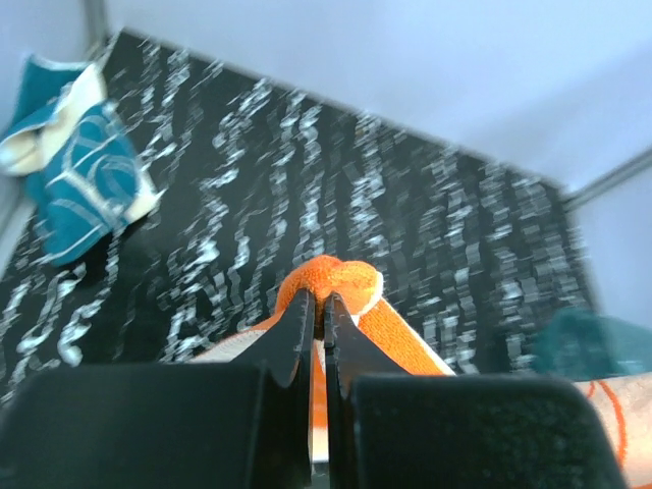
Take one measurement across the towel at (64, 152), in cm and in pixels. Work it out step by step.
Physical span ≈ 14.8 cm
Edges: (17, 175), (121, 125)
Span in pixels = √((121 − 17)² + (175 − 125)²) = 115 px
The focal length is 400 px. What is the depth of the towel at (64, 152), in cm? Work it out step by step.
Depth = focal length × physical span ÷ span in pixels = 400 × 14.8 ÷ 115 = 51.5 cm
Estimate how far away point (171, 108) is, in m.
0.677
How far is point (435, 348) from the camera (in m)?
0.675
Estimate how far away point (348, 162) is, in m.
0.780
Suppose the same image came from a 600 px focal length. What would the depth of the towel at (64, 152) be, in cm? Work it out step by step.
Depth = focal length × physical span ÷ span in pixels = 600 × 14.8 ÷ 115 = 77.2 cm
